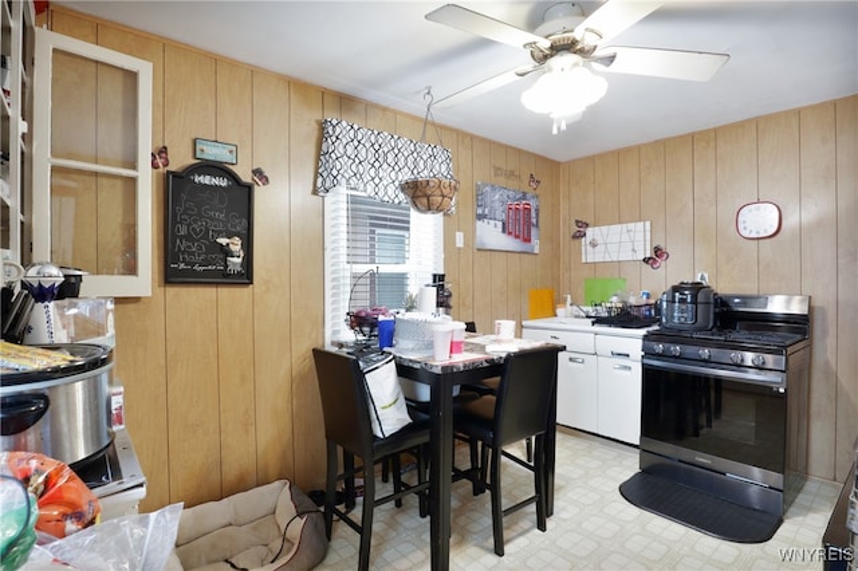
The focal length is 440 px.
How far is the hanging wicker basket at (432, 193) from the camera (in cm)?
210.9
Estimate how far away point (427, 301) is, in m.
2.420
